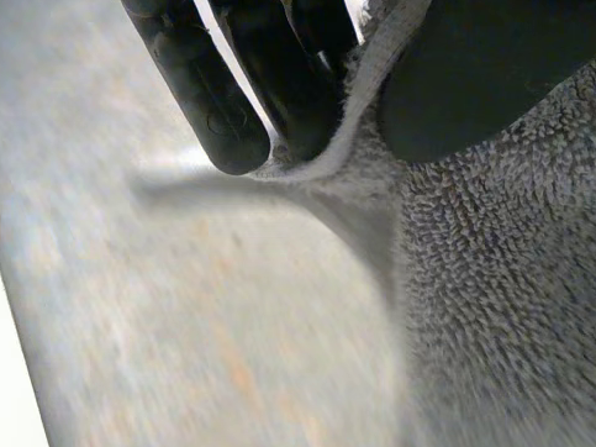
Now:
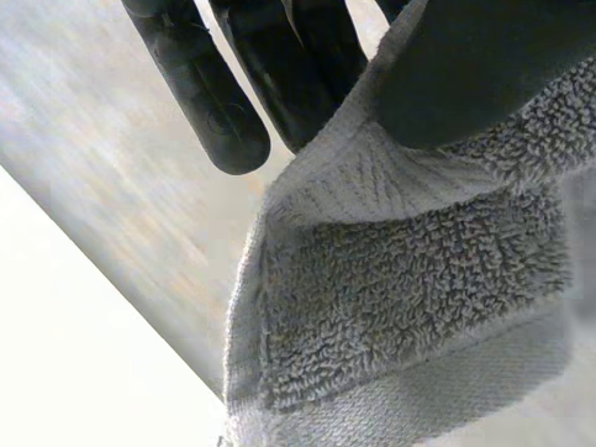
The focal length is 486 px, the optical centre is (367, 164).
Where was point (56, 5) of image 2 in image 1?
[125, 170]
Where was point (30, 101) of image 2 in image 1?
[67, 258]
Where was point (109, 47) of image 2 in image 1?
[157, 220]
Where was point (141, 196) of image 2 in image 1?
[133, 390]
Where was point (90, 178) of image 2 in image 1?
[91, 355]
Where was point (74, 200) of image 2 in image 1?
[66, 377]
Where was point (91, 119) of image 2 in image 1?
[116, 289]
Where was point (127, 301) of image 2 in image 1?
out of view
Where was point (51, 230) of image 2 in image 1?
[29, 408]
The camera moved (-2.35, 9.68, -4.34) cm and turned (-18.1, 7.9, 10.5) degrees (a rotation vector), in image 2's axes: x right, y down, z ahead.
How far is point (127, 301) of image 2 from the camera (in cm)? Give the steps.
In image 1: out of view, so can't triangulate
Depth ≈ 62.2 cm
